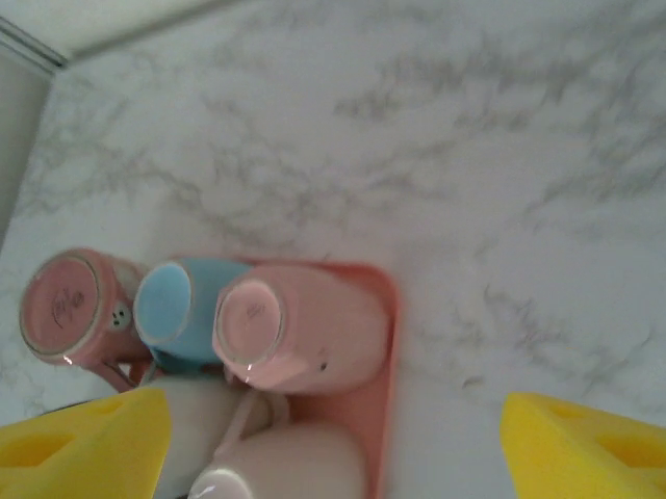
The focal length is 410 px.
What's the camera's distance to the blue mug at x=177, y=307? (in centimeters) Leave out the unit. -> 26.3
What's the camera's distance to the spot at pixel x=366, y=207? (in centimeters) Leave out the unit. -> 33.8
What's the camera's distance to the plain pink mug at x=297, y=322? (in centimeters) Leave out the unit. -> 21.4
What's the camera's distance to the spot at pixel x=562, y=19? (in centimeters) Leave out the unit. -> 30.0
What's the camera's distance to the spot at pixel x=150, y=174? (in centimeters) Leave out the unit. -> 48.6
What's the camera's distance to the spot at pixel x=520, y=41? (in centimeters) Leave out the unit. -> 31.1
